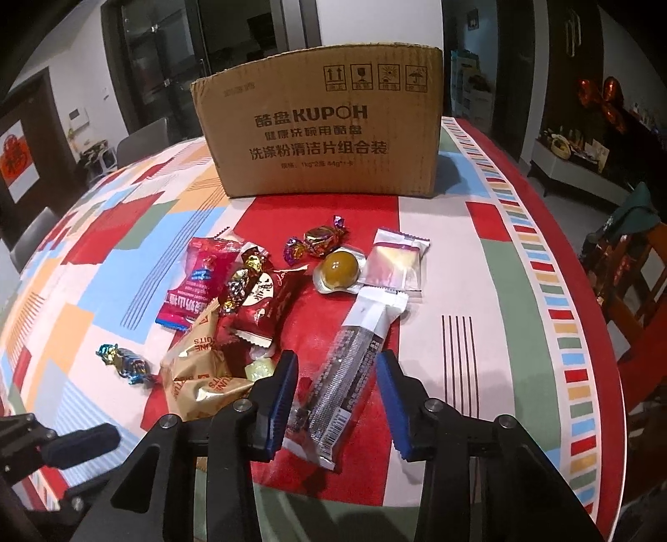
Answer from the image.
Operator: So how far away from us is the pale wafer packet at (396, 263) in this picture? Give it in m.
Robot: 0.176 metres
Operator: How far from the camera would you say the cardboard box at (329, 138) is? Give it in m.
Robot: 0.204 metres
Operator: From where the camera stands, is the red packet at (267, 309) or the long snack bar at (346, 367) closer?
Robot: the long snack bar
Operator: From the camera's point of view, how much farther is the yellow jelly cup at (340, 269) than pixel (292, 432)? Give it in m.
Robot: 0.062 metres
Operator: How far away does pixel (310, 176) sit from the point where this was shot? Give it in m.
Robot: 0.242 metres
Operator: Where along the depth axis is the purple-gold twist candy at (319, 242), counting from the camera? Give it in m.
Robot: 0.189 metres
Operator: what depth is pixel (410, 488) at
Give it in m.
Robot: 0.093 metres
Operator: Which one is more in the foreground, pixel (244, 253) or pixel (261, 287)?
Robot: pixel (261, 287)
